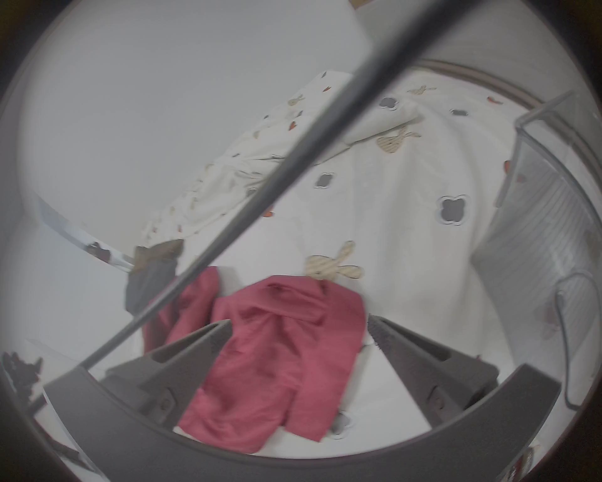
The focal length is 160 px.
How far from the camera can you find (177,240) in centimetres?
62.0

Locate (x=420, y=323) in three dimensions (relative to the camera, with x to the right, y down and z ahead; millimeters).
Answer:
(118, 80, 126)

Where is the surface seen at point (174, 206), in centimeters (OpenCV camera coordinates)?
(-77.2, -21.8, 83.4)

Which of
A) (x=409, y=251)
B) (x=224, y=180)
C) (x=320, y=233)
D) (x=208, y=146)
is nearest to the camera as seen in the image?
(x=409, y=251)

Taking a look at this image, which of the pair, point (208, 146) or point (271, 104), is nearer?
point (271, 104)

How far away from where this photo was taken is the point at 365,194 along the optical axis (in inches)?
9.34

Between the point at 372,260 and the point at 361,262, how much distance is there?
14 mm

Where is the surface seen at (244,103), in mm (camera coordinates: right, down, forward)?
(-290, -714, 658)

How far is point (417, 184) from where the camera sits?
19.2 cm

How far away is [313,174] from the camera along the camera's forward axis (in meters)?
0.333

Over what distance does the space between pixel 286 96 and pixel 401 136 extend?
0.734m

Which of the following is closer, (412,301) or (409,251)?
(412,301)

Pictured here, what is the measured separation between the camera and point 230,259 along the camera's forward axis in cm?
35.6

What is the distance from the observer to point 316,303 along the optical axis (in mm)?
151

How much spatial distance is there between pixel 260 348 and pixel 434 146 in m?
0.377

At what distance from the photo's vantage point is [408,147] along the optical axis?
0.740 ft

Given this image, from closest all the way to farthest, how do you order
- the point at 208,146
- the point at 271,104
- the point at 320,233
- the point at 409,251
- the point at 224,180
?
the point at 409,251 < the point at 320,233 < the point at 224,180 < the point at 271,104 < the point at 208,146

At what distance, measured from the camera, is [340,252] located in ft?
0.712

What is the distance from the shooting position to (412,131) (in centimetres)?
23.1

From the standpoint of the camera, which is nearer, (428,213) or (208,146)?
(428,213)

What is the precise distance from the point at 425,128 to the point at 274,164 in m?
0.340

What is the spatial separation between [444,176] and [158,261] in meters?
0.837

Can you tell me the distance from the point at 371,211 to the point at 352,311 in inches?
5.57
